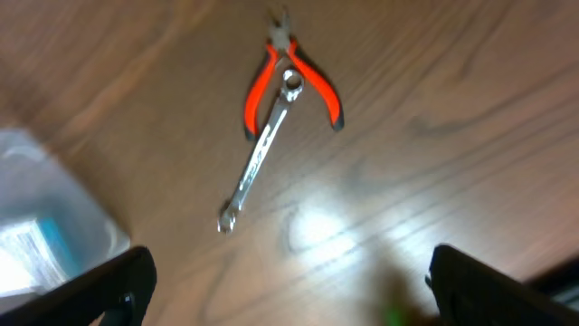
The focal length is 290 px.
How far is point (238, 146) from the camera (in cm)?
27.2
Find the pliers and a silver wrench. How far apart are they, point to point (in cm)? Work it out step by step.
Pliers: pixel (282, 46), depth: about 24.3 cm
Silver wrench: pixel (292, 85), depth: about 25.1 cm
Difference in the image plane: about 3.1 cm
Depth difference = 25.1 - 24.3 = 0.8 cm
Total distance = sqrt(difference in the image plane^2 + depth difference^2) = sqrt(3.1^2 + 0.8^2) = 3.2 cm
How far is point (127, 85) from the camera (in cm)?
26.7
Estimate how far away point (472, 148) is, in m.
0.250
